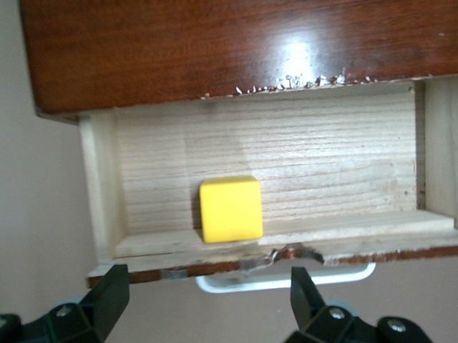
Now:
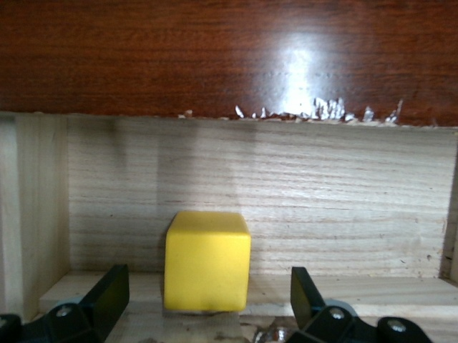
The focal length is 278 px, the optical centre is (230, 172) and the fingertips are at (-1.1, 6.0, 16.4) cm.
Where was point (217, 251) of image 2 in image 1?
[237, 195]
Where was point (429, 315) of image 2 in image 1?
[404, 230]
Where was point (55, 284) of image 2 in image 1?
[122, 240]
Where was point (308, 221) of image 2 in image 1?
[305, 175]
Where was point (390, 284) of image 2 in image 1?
[376, 216]
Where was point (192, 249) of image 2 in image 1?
[218, 195]
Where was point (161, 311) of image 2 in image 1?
[202, 247]
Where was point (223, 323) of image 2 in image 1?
[248, 248]
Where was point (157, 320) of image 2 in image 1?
[200, 251]
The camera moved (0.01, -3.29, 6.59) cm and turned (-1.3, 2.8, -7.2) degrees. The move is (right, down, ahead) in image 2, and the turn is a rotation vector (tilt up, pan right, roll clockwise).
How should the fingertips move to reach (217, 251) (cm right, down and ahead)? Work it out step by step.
Match in image 1: (237, 195)
Lens distortion: small
With the camera's turn undone = (237, 195) rotated by (1.3, -2.8, 7.2) degrees = (221, 189)
Shift in y = 189 - 251 = -62 px
Pixels from centre = 189 - 172 = 17 px
Depth = (focal length · move down - pixels from centre · move ahead) / shift = (278 · (-3.29) - 17 · 6.59) / (-62) = (-914.62 - 112.03) / (-62) = -1026.65 / (-62) = 16.6 cm
Right of the camera = (x - centre x) · depth / focal length = (217 - 230) · 16.6 / 278 = -0.8 cm
Down from the camera = (y - centre y) · depth / focal length = (251 - 172) · 16.6 / 278 = 4.7 cm
Offset = (right, down, depth) - fingertips = (-0.8, 4.7, 16.6) - (-1.1, 6.0, 16.4) = (0.3, -1.3, 0.2) cm
Between the fingers? maybe
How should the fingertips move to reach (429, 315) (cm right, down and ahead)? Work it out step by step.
Match in image 1: (404, 230)
Lens distortion: small
With the camera's turn undone = (404, 230) rotated by (1.3, -2.8, 7.2) degrees = (377, 242)
Shift in y = 242 - 315 = -73 px
Pixels from centre = 242 - 172 = 70 px
Depth = (focal length · move down - pixels from centre · move ahead) / shift = (278 · (-3.29) - 70 · 6.59) / (-73) = (-914.62 - 461.3) / (-73) = -1375.92 / (-73) = 18.8 cm
Right of the camera ≈ 13.5 cm
Down from the camera ≈ 9.8 cm
Offset = (right, down, depth) - fingertips = (13.5, 9.8, 18.8) - (-1.1, 6.0, 16.4) = (14.6, 3.8, 2.4) cm
Between the fingers? no
